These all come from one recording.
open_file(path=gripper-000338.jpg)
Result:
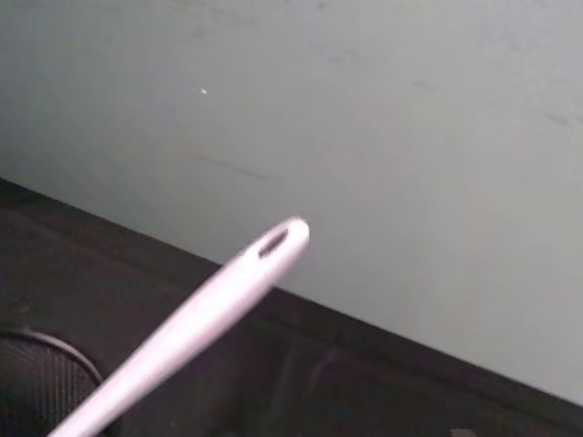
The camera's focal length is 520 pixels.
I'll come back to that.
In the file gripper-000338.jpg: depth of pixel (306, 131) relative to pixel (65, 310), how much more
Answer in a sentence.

I'd say 32.4 centimetres.

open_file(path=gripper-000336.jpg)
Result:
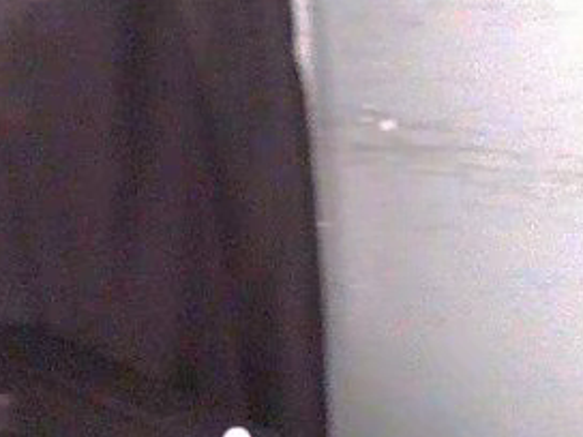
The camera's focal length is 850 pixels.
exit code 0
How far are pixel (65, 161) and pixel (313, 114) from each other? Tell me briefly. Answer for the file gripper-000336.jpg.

~26.2 centimetres

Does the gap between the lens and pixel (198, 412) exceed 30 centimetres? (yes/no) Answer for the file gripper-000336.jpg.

yes

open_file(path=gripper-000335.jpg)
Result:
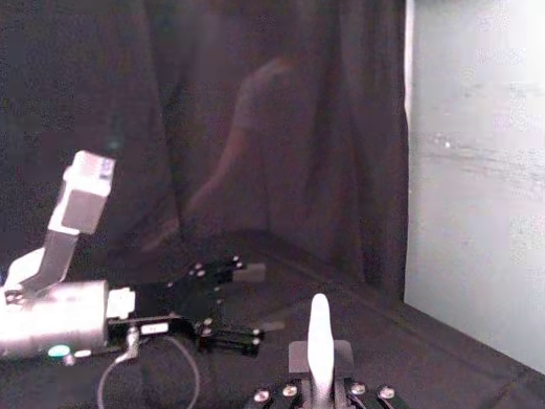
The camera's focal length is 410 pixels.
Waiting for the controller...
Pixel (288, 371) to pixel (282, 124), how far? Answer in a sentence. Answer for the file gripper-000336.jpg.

They're about 26.5 centimetres apart.

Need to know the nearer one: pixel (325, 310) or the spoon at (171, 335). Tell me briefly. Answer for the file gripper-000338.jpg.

The spoon at (171, 335), by the look of it.

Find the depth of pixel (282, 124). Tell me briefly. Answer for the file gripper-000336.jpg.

86.3 centimetres from the camera.

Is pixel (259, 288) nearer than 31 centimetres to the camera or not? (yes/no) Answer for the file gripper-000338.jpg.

yes

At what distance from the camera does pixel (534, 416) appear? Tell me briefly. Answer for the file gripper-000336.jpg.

Around 80.9 centimetres.

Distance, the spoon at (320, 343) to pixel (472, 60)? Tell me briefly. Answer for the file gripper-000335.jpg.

About 72.9 centimetres, straight-line.

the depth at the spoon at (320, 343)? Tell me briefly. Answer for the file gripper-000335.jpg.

Maybe 14.3 centimetres.

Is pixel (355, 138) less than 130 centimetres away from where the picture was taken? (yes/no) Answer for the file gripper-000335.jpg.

yes

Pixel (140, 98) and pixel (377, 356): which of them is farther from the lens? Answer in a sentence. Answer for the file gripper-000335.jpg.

Pixel (140, 98) is farther.

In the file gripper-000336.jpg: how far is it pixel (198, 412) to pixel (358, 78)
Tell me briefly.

Best guess: 38.3 centimetres.

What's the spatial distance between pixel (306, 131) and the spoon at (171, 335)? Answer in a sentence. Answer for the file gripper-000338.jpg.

My estimate is 54.5 centimetres.

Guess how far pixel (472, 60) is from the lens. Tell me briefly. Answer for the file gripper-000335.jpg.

Looks like 71.1 centimetres.

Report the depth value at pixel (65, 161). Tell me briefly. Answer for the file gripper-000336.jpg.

Maybe 81.1 centimetres.

